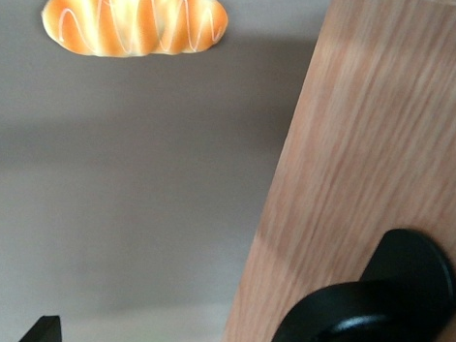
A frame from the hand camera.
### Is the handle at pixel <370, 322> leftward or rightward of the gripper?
right

